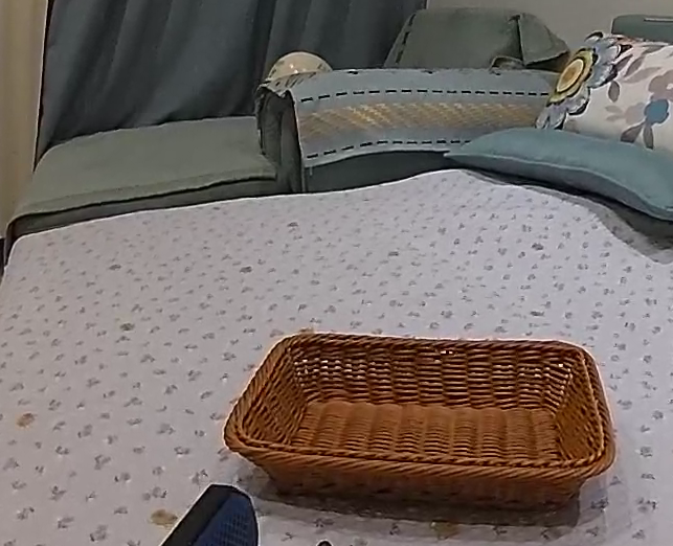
When point (248, 209) and point (381, 15) are compared by camera distance, the farther is point (381, 15).
In this image, the depth of point (299, 150) is roughly 1.40 meters.
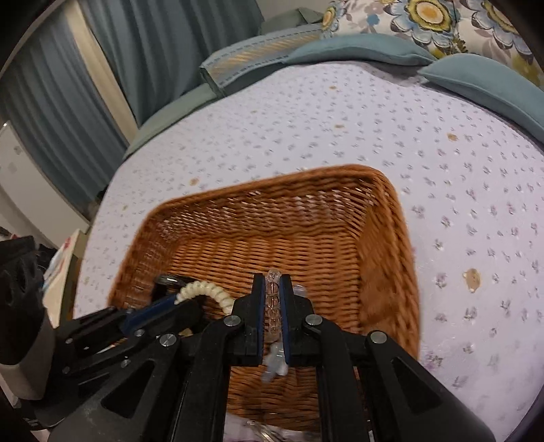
When point (335, 236) and point (197, 369) are compared by camera distance, the farther is point (335, 236).
In this image, the depth of point (277, 92) is roughly 0.56 meters.
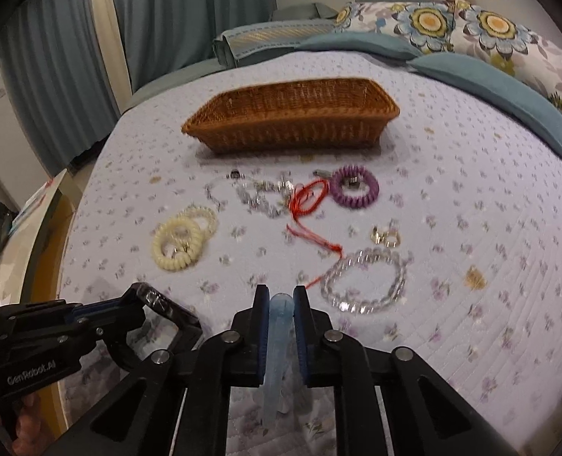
When point (309, 271) and point (342, 116) are compared by camera distance, the farther is point (342, 116).
In this image, the depth of point (343, 263) is roughly 0.17 meters.
